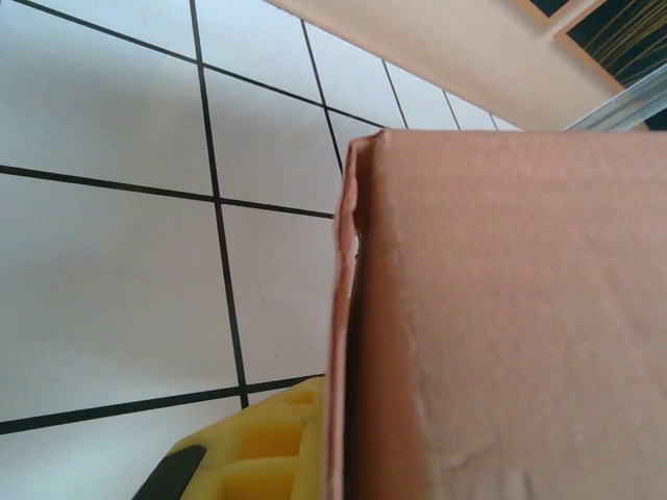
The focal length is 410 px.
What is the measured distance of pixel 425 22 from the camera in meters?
0.425

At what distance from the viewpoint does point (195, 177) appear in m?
0.221

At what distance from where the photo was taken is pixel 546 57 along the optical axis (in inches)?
20.18

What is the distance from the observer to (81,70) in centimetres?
20.7

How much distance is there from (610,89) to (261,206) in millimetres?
620

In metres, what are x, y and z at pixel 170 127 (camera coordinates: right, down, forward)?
(-0.088, -0.068, 0.224)

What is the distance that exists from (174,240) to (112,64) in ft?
0.348

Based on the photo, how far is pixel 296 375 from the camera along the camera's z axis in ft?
0.678

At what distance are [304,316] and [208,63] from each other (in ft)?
0.569

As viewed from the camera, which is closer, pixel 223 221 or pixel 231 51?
pixel 223 221

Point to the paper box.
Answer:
(500, 333)

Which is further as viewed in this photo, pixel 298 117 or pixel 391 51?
pixel 391 51

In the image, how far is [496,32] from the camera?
0.458 metres

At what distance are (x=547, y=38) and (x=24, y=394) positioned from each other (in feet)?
1.915

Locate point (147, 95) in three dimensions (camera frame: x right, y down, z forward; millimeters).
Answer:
(-101, -86, 224)

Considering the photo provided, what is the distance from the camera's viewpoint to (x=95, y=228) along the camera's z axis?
0.583 ft

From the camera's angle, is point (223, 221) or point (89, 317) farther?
point (223, 221)

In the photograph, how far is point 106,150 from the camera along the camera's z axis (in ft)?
0.643
